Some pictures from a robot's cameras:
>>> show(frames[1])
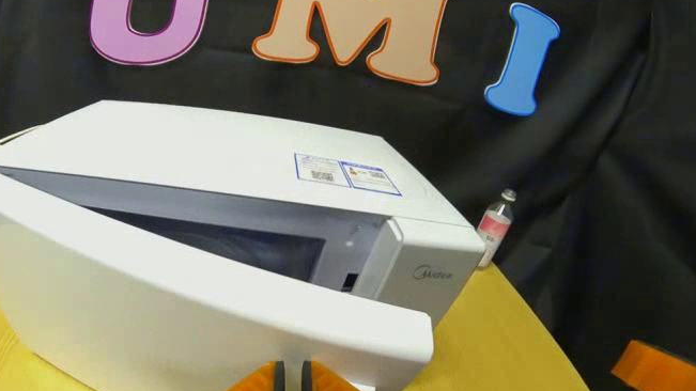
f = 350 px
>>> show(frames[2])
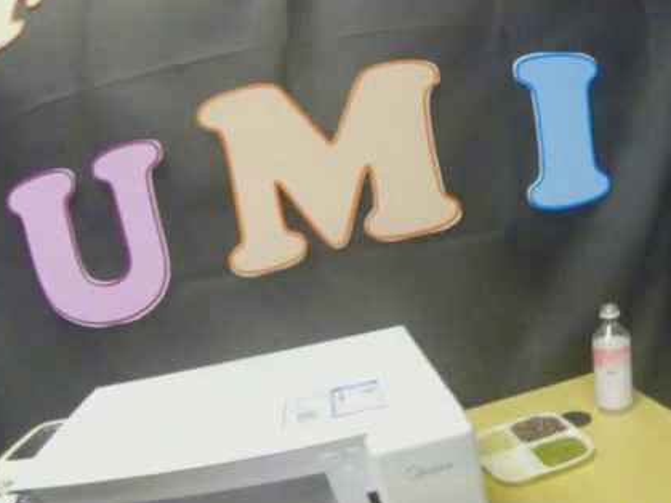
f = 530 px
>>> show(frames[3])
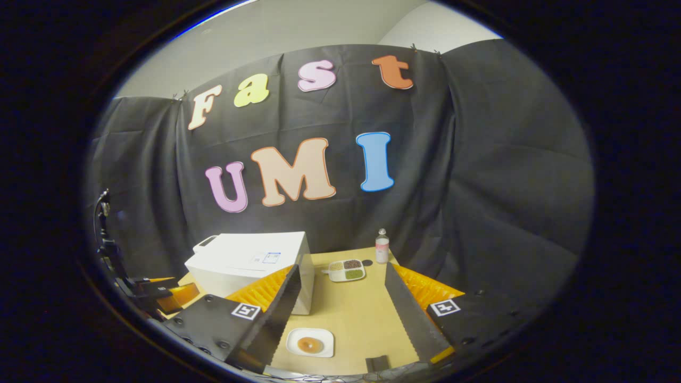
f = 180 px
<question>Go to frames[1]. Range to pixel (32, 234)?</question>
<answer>11.6cm</answer>
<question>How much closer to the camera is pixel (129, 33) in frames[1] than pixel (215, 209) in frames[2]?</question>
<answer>27.1cm</answer>
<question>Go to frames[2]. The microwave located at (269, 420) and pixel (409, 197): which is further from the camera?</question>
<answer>pixel (409, 197)</answer>
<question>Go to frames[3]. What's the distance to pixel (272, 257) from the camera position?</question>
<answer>46.3cm</answer>
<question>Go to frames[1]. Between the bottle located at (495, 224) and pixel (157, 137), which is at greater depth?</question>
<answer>the bottle located at (495, 224)</answer>
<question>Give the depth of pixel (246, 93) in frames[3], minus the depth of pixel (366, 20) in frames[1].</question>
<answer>8.9cm</answer>
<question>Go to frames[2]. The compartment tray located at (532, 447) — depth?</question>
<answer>61.4cm</answer>
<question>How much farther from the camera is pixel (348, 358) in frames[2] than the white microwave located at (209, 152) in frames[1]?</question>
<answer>27.3cm</answer>
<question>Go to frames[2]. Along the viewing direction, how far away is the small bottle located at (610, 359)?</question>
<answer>64.1cm</answer>
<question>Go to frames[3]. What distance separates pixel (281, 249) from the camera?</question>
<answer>50.8cm</answer>
